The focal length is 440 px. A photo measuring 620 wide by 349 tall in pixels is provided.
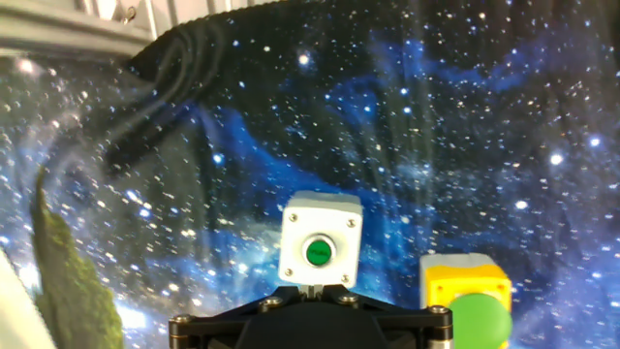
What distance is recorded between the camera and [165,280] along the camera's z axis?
494 mm

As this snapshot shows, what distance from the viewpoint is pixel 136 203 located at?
0.478 metres

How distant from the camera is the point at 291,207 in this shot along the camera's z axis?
0.396m

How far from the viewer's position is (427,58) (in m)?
0.422

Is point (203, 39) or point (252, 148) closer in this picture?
point (203, 39)

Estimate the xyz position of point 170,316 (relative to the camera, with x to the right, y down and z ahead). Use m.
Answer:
(-0.165, 0.155, 0.503)

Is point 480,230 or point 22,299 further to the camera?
point 22,299

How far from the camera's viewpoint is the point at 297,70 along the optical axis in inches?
17.13

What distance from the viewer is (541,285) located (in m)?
0.457

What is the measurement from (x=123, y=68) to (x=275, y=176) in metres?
0.182

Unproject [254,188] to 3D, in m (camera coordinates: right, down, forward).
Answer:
(-0.063, 0.008, 0.464)

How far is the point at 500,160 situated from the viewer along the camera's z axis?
0.435 metres

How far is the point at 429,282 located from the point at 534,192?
14.3 cm

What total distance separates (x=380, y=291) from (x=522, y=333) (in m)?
0.157

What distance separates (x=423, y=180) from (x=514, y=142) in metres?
0.094

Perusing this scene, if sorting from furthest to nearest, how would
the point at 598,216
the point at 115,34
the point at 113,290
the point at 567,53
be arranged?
the point at 113,290 > the point at 598,216 > the point at 567,53 > the point at 115,34

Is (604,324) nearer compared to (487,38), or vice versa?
(487,38)

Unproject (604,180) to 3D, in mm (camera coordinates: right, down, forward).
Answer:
(286, 0, 430)

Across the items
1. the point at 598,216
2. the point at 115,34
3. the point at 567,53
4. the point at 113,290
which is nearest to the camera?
the point at 115,34

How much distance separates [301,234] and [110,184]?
0.228 m

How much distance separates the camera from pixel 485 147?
435 mm

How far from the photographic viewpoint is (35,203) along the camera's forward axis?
0.488 metres

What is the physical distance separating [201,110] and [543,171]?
1.146 feet
